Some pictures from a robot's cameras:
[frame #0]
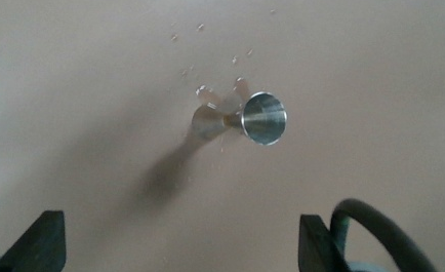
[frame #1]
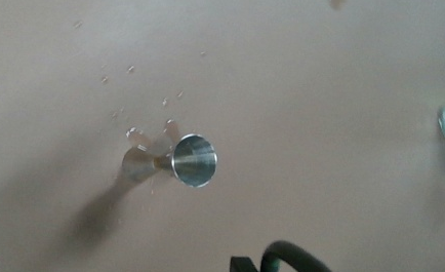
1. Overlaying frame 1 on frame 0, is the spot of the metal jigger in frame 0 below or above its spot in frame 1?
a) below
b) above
b
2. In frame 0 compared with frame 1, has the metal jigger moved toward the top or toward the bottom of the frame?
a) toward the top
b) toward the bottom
a
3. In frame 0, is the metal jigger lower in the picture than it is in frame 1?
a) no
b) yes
a
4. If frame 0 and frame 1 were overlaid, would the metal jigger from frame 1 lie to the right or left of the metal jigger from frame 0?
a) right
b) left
b
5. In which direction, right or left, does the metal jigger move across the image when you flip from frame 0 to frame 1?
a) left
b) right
a
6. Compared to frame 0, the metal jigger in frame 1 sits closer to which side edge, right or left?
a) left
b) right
a
